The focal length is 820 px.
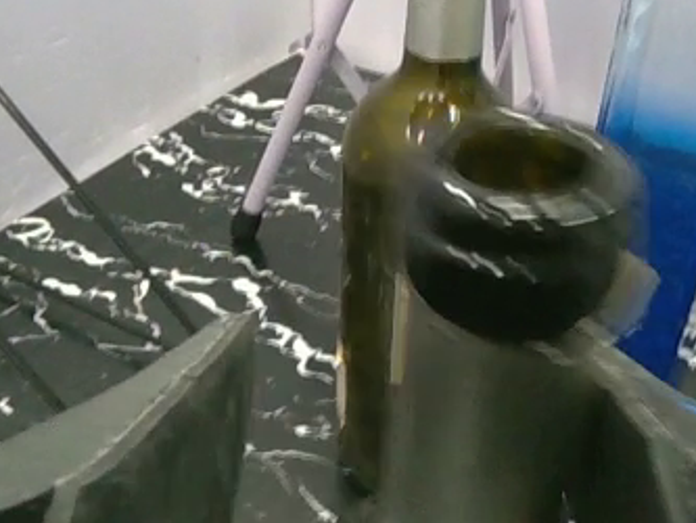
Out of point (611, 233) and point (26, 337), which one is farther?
point (26, 337)

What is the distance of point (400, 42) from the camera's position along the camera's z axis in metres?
0.841

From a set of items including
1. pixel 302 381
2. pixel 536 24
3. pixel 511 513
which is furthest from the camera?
pixel 302 381

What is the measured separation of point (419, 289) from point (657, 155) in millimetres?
261

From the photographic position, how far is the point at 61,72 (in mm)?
617

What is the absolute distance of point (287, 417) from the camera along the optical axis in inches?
17.82

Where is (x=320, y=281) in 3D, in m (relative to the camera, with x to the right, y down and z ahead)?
(-0.017, 0.013, 0.550)

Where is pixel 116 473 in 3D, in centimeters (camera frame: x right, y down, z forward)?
(-2.2, 2.1, 8.2)

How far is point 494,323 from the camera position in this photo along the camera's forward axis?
91 mm

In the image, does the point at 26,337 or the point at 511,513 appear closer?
the point at 511,513

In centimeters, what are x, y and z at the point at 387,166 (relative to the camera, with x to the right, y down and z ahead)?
(1.5, -3.5, 30.0)

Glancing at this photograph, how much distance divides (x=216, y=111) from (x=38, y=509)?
70.5cm

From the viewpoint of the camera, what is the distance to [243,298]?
53.5 cm

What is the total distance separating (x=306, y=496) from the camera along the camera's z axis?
409mm

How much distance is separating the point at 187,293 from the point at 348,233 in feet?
0.749

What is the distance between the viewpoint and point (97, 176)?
25.72 inches

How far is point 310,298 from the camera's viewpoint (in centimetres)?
53.5

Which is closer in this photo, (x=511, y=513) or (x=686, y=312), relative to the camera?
(x=511, y=513)

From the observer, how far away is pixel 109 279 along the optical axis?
548 millimetres

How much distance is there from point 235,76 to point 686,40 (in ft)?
1.848

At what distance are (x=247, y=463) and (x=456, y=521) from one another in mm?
326

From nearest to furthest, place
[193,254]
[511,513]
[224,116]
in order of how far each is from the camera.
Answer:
1. [511,513]
2. [193,254]
3. [224,116]

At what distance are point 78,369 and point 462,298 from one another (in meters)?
0.428
